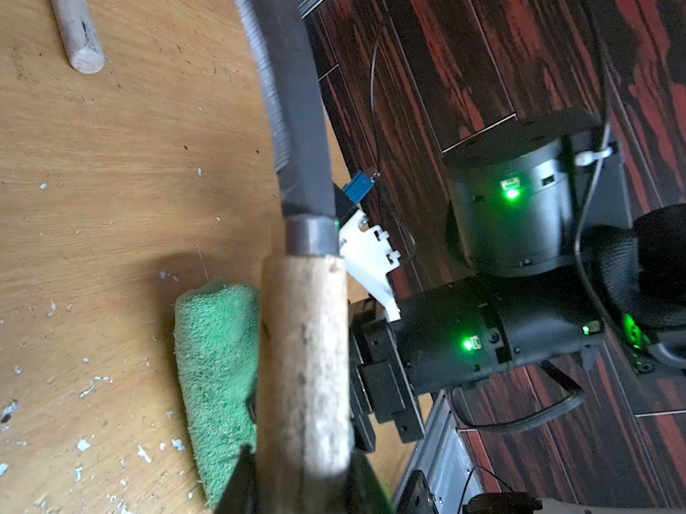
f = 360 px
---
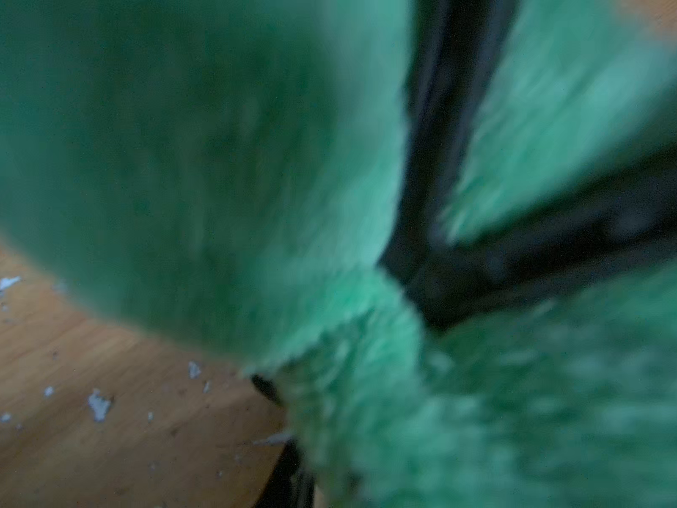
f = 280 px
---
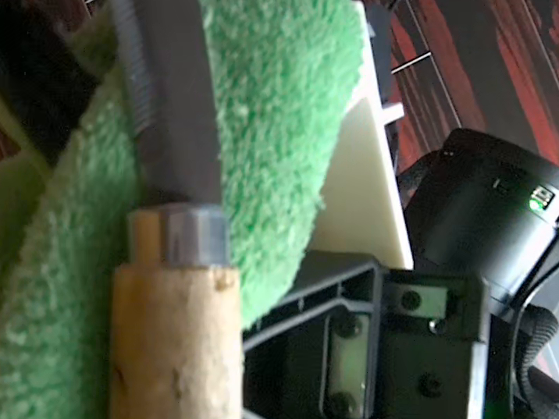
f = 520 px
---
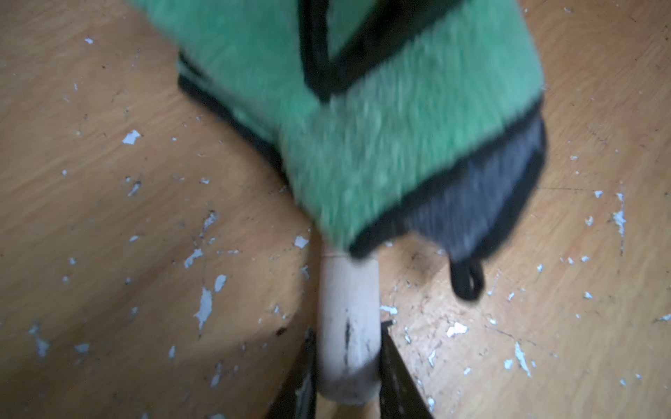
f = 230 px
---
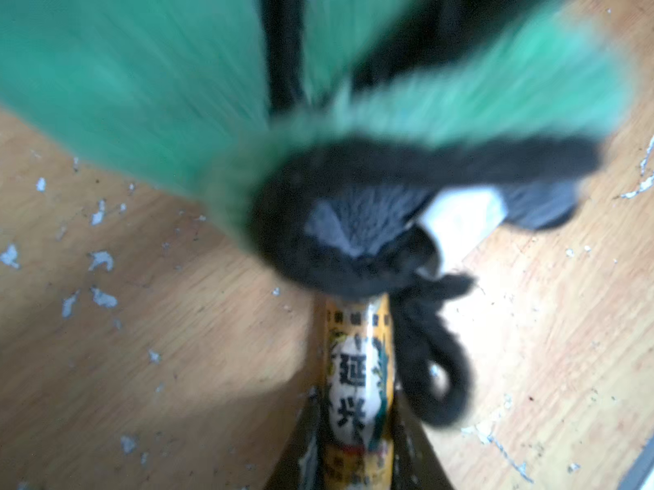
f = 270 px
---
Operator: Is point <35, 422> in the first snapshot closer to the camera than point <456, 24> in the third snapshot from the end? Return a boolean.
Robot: True
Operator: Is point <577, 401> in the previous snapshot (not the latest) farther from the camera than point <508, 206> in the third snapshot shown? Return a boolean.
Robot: False
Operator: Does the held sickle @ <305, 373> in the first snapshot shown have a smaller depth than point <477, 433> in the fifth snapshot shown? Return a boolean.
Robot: True
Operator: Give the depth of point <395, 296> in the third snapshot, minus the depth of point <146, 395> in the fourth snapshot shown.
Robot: 8.1 cm.
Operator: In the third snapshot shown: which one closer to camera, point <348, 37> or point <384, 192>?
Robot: Point <348, 37>.
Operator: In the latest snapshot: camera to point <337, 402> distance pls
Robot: Around 7.6 cm.
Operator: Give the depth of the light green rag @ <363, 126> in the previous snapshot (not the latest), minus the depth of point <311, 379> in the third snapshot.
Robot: -8.6 cm.
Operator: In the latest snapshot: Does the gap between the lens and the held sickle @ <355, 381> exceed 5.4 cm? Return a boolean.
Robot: True
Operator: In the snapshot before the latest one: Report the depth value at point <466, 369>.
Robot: Around 10.4 cm.
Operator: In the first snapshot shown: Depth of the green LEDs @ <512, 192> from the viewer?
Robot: Around 18.8 cm.
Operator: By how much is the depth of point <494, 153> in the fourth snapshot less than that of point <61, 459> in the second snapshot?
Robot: 2.4 cm.
